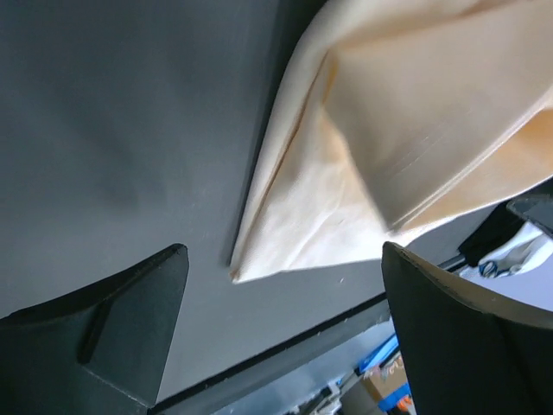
Measured from the camera, the farther of the point at <76, 96> and the point at <473, 220> is the point at <473, 220>.
The range from the camera to the point at <386, 124> is 122 mm.
Between the point at <473, 220> and the point at <386, 124>, the distance is 443 mm.
The camera is separated from the point at <48, 283> by 159 mm.
Between the point at <127, 354> and the point at <442, 66>, the one more in the foreground is the point at <127, 354>.
The depth of the point at <428, 387> is 100 mm.
Between the point at <48, 283> and the point at <428, 387>, the distance is 167 mm.
